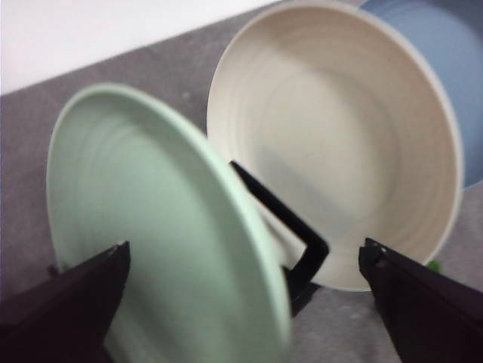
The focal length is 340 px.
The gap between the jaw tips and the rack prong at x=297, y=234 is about 14.2 cm.
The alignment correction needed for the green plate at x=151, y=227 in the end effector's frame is 5.8 cm to the left and 2.7 cm down.
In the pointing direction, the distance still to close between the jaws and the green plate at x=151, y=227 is 7.0 cm.
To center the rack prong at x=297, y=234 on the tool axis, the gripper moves 4.0 cm to the right and 6.1 cm down.
